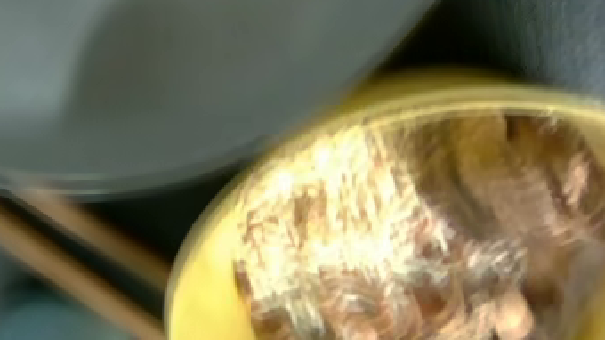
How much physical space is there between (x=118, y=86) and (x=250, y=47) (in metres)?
0.035

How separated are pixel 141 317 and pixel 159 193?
0.151 ft

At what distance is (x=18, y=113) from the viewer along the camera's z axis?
141 mm

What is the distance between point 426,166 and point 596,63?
44 millimetres

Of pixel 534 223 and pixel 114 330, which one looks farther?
pixel 114 330

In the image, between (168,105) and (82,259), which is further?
(82,259)

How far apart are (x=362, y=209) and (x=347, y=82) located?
3.4 cm

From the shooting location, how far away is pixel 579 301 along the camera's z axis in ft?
0.539

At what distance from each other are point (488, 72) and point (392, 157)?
29 mm

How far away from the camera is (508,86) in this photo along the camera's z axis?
14.4 cm

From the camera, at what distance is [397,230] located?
15.5 cm

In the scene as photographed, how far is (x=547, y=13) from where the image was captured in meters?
0.138

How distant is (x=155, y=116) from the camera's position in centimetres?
14.3

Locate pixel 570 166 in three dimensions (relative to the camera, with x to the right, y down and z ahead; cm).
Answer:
(6.3, -0.1, 15.0)

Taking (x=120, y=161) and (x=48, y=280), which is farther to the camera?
(x=48, y=280)

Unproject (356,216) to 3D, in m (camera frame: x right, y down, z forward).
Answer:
(0.013, 0.012, 0.154)

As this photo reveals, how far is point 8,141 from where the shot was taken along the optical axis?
0.459 feet

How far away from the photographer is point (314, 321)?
0.163 meters

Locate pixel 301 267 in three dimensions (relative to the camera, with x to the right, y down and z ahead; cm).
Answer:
(-0.1, 2.7, 15.9)

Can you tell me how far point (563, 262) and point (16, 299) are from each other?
0.161 metres

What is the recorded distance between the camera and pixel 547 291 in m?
0.163
